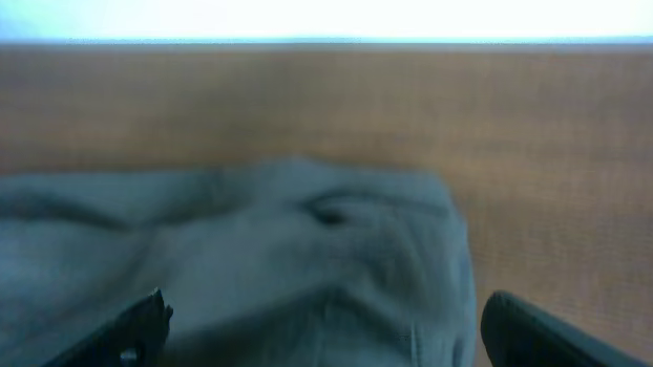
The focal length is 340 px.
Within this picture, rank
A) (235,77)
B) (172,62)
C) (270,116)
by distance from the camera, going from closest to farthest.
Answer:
(270,116)
(235,77)
(172,62)

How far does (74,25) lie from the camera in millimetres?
399

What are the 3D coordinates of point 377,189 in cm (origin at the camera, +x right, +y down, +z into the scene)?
(3.5, 0.4, 23.7)

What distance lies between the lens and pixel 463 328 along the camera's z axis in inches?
7.44

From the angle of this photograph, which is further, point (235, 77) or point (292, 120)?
point (235, 77)

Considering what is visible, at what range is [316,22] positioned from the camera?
1.050 feet

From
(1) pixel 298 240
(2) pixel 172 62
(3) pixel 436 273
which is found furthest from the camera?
(2) pixel 172 62

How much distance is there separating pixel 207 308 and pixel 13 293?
0.151 metres

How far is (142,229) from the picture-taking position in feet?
0.830

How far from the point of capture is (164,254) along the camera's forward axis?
0.779 feet

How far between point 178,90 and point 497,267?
1.063 ft

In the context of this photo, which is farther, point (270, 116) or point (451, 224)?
point (270, 116)

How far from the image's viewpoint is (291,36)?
341mm

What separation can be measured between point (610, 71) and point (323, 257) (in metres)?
0.260

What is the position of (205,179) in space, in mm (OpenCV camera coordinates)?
(-97, -3, 271)

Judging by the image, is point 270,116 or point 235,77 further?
point 235,77

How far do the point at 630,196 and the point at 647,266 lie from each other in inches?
1.77

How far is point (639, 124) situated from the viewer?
23.5cm

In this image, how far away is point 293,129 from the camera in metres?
0.291

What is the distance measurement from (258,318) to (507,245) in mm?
159

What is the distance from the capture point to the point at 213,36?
365 millimetres

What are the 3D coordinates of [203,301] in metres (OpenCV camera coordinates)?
(-0.077, 0.074, 0.213)

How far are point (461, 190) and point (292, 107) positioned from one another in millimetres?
159
